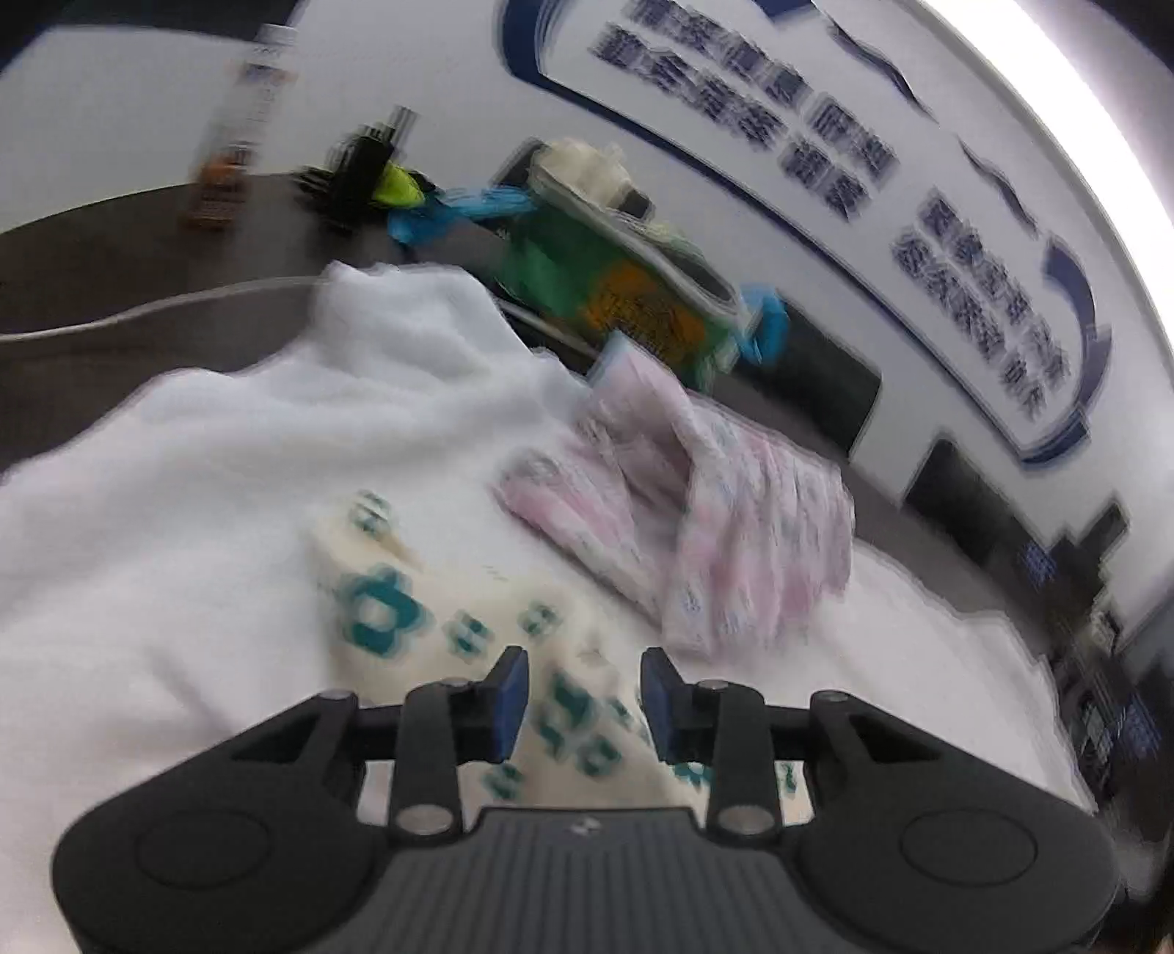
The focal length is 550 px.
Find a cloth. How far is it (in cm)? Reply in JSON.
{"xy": [706, 518], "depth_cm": 28.1}
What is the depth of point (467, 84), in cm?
179.5
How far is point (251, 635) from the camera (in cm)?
16.3
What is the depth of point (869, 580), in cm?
54.5
